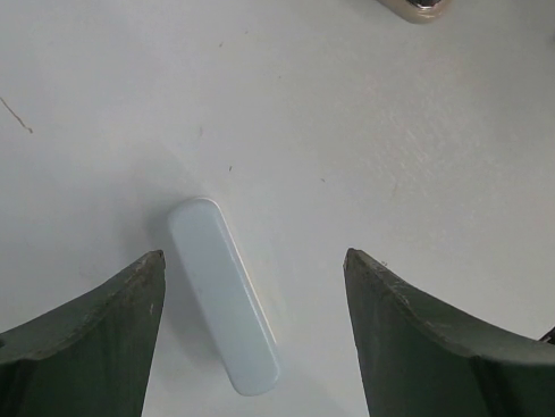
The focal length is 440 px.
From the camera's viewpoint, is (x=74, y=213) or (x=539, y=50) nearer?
(x=74, y=213)

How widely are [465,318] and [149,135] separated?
0.652 ft

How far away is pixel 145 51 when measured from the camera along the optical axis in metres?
0.24

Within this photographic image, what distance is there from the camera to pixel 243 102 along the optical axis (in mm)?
251

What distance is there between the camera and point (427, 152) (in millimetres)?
268

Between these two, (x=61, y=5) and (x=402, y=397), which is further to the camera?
(x=61, y=5)

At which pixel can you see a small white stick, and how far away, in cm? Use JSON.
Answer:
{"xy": [224, 310], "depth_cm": 23.6}

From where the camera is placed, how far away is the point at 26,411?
0.209ft

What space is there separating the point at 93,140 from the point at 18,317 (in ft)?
0.35

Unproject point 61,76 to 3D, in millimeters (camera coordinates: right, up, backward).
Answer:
(-119, 72, -236)

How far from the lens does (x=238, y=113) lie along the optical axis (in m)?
0.25

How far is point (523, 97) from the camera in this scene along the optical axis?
10.84 inches

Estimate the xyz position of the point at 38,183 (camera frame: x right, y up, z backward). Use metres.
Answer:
(-0.131, 0.014, -0.236)

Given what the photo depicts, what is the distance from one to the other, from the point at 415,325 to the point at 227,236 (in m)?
0.16

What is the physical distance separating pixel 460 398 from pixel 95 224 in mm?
215

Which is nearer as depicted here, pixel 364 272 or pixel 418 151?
pixel 364 272

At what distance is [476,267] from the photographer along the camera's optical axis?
0.902 ft

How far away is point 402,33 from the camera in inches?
10.36
